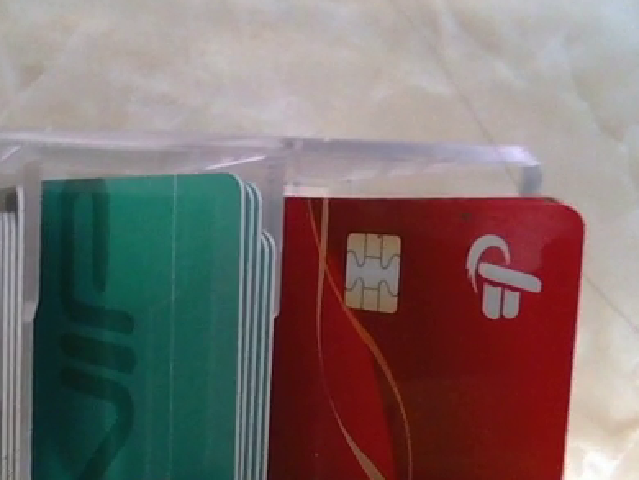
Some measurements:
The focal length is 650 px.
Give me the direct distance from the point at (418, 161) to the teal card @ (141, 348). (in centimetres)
Roughly 8.2 cm.

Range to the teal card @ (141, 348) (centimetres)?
Somewhere near 9.3 cm.

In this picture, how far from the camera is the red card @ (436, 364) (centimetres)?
8.8 cm.

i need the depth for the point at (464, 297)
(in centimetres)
The depth is 8.6 cm.

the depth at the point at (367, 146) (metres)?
It's roughly 0.147 m from the lens.

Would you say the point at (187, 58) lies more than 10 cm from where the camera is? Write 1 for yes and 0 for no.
1

